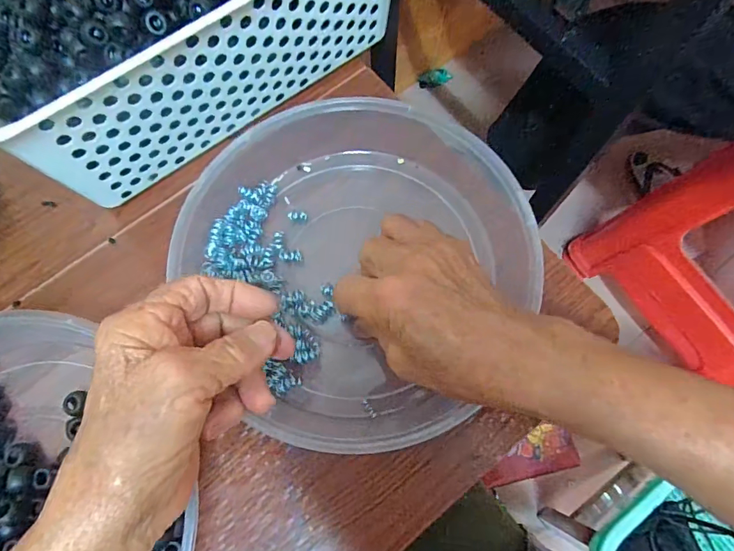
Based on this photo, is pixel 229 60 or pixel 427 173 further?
pixel 427 173

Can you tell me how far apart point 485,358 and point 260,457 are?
0.529 ft

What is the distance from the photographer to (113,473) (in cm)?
16.2

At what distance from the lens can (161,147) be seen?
1.015ft

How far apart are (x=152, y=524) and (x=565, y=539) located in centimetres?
74.0

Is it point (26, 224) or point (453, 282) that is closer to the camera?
point (453, 282)

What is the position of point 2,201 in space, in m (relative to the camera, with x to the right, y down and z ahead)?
(-0.285, -0.058, 0.347)

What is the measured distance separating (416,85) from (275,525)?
1.00 m

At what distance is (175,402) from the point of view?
6.88 inches

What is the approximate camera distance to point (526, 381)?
20.3 cm

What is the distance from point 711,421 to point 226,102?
1.098 feet

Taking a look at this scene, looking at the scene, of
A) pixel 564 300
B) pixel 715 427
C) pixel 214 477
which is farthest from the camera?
pixel 564 300

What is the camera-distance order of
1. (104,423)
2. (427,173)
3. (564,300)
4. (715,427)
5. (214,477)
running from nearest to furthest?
(104,423), (715,427), (214,477), (564,300), (427,173)

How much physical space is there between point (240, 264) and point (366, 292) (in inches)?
4.94

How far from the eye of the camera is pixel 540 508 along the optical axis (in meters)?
0.76

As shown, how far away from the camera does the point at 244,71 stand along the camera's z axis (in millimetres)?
302

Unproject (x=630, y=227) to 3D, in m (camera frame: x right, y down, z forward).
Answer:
(0.432, -0.078, 0.740)

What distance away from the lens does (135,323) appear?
0.621 feet

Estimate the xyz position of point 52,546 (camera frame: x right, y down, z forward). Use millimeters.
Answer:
(-111, 96, 156)

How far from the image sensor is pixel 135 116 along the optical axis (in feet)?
0.89

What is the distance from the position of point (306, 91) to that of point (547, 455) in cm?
57.5

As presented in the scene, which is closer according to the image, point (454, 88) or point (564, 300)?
point (564, 300)

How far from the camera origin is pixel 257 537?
0.876 ft
